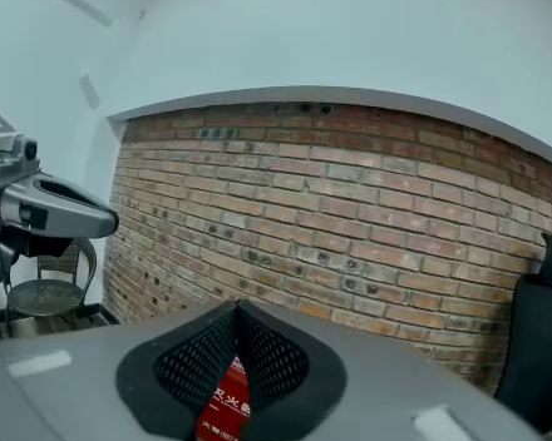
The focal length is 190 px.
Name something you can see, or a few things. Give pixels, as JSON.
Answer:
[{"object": "box", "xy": [230, 404]}]

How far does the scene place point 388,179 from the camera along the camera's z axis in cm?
59.0

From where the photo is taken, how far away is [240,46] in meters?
0.55

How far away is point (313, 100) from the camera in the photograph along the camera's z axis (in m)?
0.59

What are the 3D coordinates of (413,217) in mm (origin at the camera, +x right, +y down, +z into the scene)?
(450, -6, 569)

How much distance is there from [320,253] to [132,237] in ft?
3.26

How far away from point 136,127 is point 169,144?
1.323 ft

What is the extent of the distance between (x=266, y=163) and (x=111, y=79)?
1100mm

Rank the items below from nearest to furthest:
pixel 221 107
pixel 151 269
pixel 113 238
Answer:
1. pixel 221 107
2. pixel 151 269
3. pixel 113 238

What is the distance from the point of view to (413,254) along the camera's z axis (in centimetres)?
56.8

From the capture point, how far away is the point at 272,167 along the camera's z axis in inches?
27.12

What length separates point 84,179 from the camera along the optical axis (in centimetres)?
78.4

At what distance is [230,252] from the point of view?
726 mm

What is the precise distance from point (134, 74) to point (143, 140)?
0.38m

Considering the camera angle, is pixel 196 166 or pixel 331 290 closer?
pixel 331 290

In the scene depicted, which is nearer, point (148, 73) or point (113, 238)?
point (148, 73)

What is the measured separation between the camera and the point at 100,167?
0.86 m

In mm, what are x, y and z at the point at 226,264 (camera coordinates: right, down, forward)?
(-195, 181, 729)
